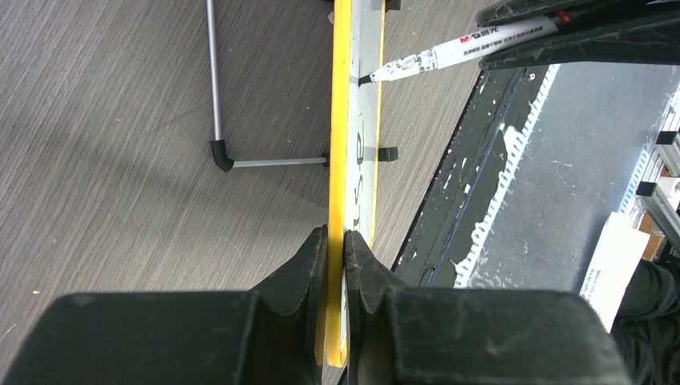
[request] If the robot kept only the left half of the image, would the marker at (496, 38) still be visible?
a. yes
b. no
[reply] b
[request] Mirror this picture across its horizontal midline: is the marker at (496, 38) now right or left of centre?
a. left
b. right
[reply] b
